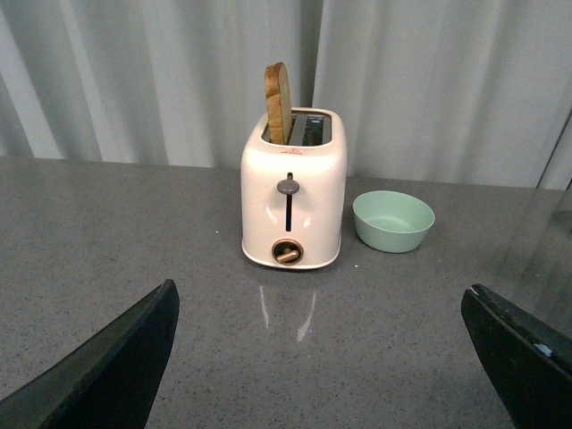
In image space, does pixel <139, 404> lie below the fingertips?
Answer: Yes
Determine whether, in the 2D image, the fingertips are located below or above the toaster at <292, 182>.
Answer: Below
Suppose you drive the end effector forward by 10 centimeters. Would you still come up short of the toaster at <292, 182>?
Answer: Yes
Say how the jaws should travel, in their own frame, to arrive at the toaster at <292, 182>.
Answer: Left 0.1 centimeters / down 8.7 centimeters / forward 27.3 centimeters
